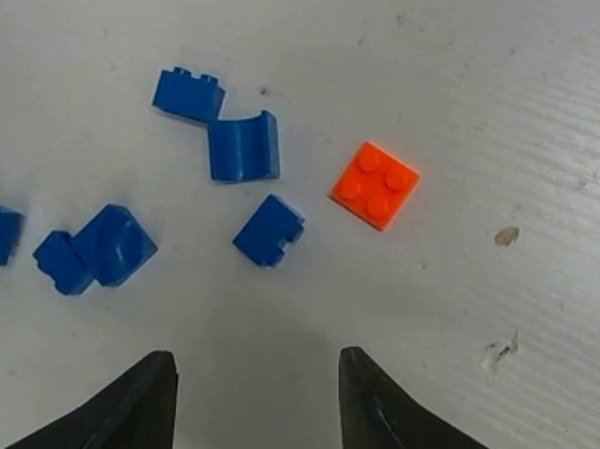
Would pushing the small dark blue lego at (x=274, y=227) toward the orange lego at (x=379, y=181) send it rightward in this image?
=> yes
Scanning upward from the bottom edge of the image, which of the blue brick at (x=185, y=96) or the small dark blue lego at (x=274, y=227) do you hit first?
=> the small dark blue lego
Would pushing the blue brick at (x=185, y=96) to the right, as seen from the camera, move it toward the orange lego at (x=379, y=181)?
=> yes
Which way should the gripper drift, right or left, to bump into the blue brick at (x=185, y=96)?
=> left
